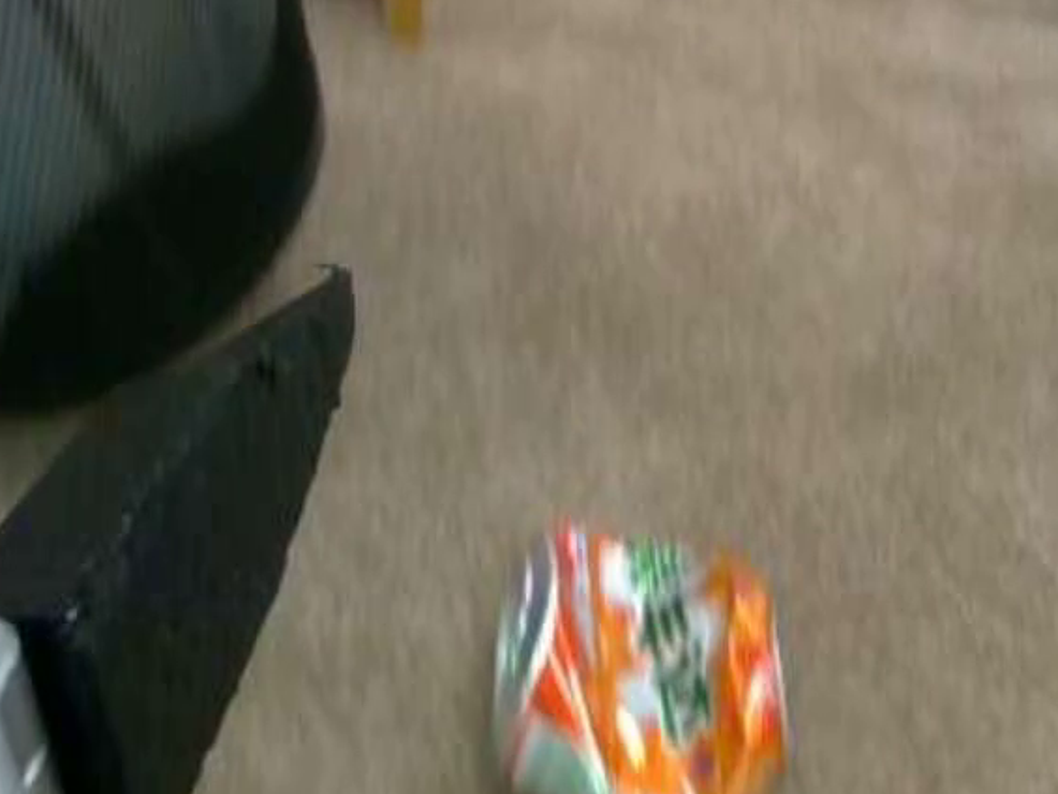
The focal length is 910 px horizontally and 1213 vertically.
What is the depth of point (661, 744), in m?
0.308
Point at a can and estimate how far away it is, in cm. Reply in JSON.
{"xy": [643, 684], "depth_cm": 32.0}
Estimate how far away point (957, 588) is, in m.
0.417
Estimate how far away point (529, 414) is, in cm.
43.5
